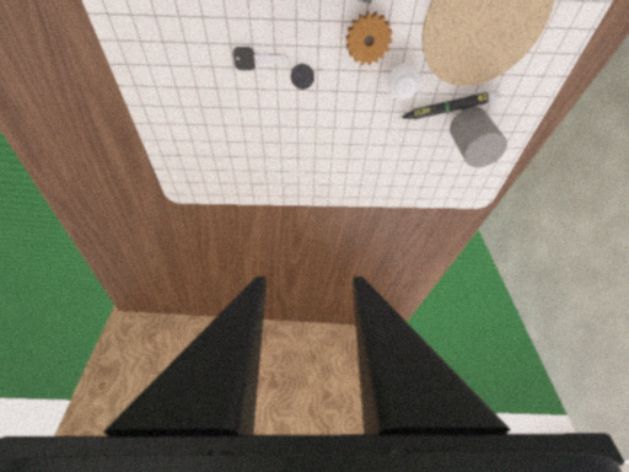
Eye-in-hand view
Question: If you stretched a string from the coin at pixel 302,76 straight to the pen at pixel 452,106, how long would it be, in mm? A rough figure will do. Return JSON.
Answer: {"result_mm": 149}

Question: Estimate the distance that separates the key at pixel 252,58 and the coaster at pixel 480,37. In mm, please. A rough figure will do. Return JSON.
Answer: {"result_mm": 200}

Question: How much distance separates the camera from the pen at pixel 452,106, in mm? A rough figure will do. Return JSON.
Answer: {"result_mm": 311}

Question: What's the camera depth reading for the cylinder at pixel 477,137, in mm? A rough figure will do. Return JSON.
Answer: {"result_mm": 293}

Question: The cylinder at pixel 477,137 to pixel 170,267, how far, in mm? A rough figure will do. Return JSON.
Answer: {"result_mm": 476}

Question: Let me know whether pixel 469,251 is farther from the camera than 3000 millimeters. Return JSON.
Answer: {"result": false}

